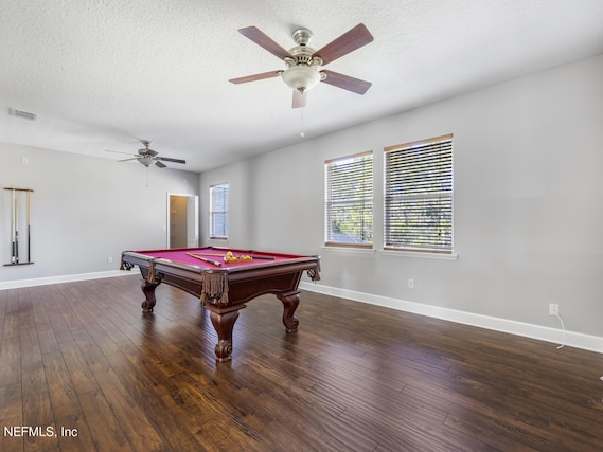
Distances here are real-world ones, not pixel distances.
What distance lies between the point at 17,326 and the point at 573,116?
20.6 feet

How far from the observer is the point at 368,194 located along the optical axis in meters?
4.32

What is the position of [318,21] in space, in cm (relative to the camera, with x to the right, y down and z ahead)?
(13, -156, 216)

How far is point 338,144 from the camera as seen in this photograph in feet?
15.4

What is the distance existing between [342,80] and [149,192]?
6370 millimetres

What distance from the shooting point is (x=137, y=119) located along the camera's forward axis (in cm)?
413

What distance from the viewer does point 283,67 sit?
2.87 m

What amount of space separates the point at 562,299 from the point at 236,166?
20.3 feet

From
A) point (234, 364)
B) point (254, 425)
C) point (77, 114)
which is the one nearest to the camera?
point (254, 425)

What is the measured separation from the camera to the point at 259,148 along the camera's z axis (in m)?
5.79

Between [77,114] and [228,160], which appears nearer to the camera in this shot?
[77,114]

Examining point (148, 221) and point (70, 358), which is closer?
point (70, 358)

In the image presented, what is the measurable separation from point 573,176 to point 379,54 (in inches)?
85.8

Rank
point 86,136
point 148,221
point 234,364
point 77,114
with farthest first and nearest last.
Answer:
point 148,221 → point 86,136 → point 77,114 → point 234,364

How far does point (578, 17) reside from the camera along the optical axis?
2.14m

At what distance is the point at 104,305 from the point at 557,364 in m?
5.31

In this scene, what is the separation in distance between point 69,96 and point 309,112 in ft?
9.66

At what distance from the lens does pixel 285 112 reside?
12.9 feet

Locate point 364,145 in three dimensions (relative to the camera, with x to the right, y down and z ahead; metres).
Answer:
(0.96, -1.23, 4.34)

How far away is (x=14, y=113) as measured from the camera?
390 centimetres

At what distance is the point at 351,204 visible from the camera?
4.55m

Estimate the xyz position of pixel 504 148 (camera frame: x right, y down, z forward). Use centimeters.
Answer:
(220, -84, 308)
